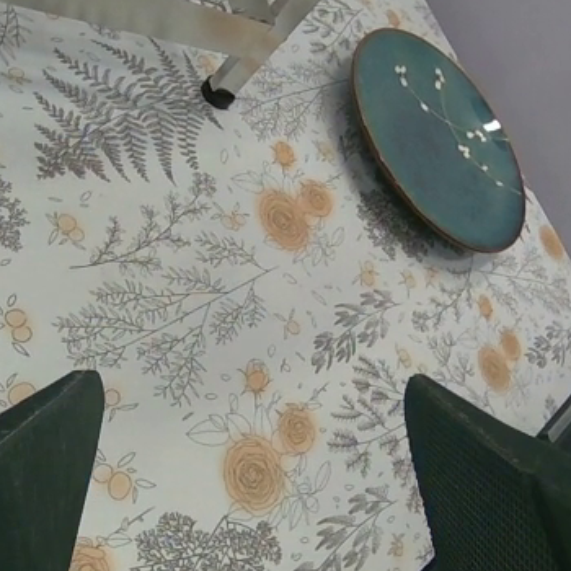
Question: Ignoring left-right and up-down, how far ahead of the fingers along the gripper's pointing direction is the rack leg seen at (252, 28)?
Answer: 0.277 m

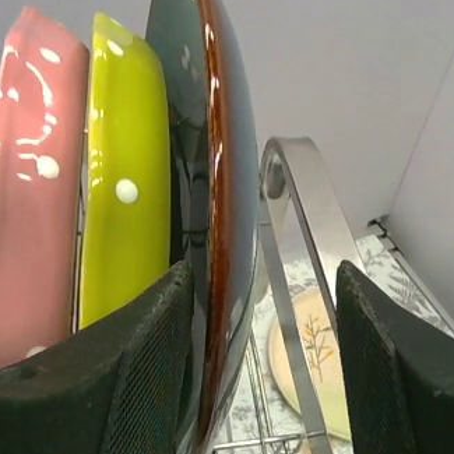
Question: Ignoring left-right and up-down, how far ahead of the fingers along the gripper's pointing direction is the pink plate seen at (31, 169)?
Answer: 0.022 m

